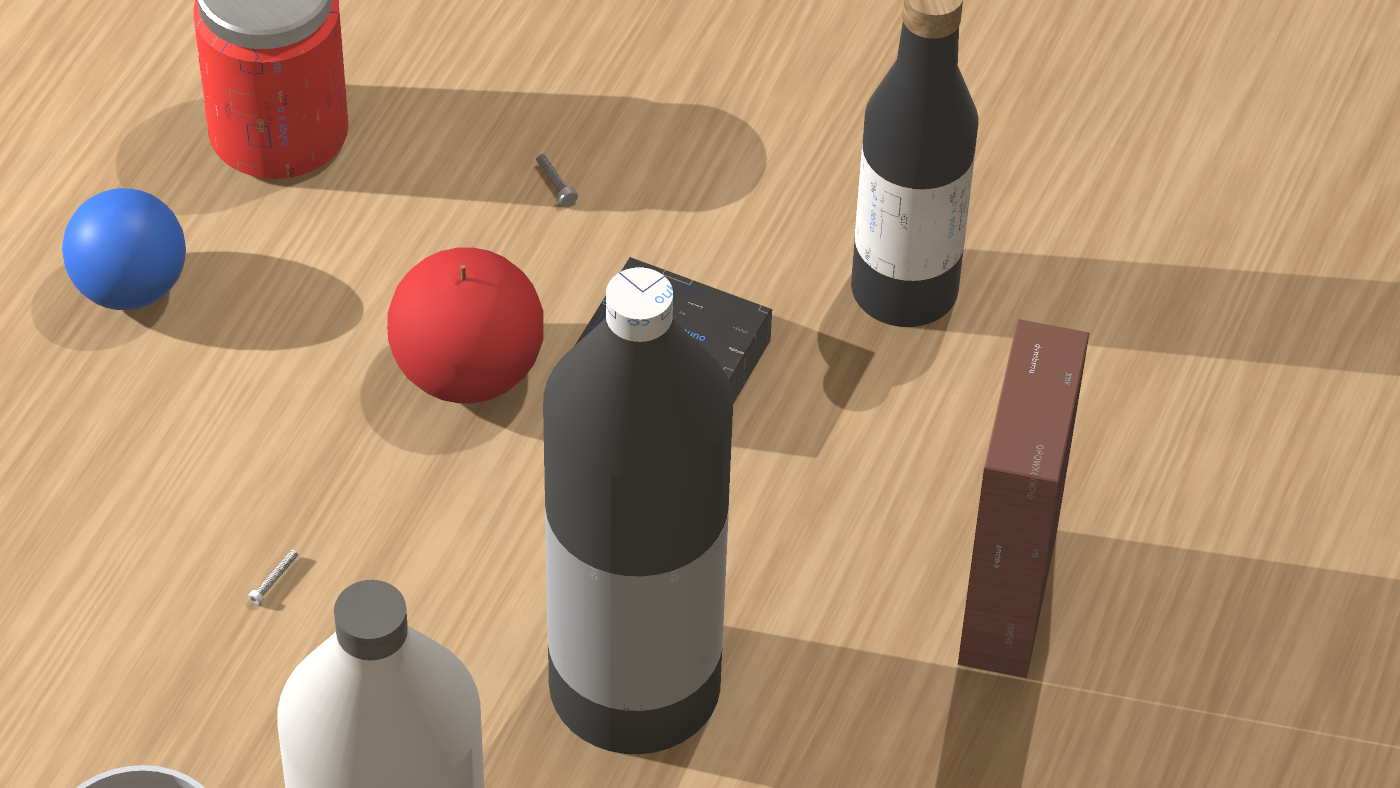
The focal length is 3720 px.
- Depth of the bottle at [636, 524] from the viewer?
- 1.72 metres
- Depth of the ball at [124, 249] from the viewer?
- 2.00 metres
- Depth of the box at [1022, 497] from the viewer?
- 1.79 metres
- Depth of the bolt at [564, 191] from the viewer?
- 2.09 metres
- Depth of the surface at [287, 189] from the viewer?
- 2.10 metres
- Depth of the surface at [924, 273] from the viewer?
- 2.01 metres
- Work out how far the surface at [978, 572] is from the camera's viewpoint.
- 1.84 metres
